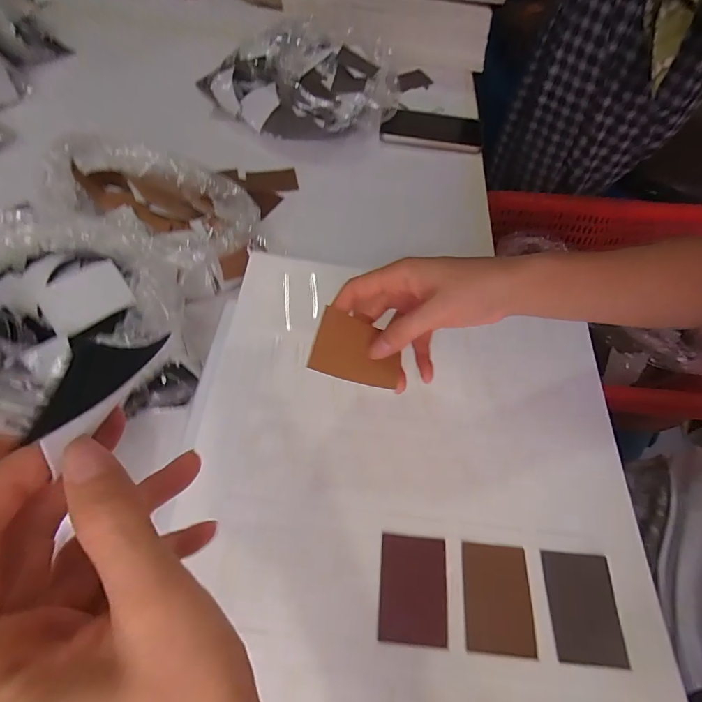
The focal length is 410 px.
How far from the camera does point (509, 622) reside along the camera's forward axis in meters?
0.28

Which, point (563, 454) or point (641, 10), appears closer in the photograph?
point (563, 454)

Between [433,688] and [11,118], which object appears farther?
[11,118]

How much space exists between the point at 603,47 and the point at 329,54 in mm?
394

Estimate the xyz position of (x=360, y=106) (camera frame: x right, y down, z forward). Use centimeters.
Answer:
(1.3, -34.7, 58.7)

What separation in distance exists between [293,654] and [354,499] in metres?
0.11

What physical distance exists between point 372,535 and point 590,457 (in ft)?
0.65

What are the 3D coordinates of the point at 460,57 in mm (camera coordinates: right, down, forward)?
(194, -520, 732)

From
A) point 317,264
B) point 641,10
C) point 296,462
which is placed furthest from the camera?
point 641,10

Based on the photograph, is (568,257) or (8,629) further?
(568,257)

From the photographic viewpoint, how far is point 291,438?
0.34 metres

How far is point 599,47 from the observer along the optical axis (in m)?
0.59

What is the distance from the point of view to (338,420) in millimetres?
361

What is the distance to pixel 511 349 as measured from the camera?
39.0cm

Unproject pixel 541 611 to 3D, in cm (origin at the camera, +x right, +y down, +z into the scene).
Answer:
(13.4, 18.2, 28.9)

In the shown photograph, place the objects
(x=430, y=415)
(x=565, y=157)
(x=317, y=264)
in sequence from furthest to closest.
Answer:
1. (x=565, y=157)
2. (x=317, y=264)
3. (x=430, y=415)

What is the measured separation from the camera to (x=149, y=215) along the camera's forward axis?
0.44 m

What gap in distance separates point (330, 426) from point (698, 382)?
1.790 ft

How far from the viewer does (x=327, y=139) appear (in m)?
0.59

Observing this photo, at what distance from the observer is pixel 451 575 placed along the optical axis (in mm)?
299

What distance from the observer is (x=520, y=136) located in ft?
2.71

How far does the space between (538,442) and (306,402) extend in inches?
8.12

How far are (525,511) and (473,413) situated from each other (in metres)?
0.09
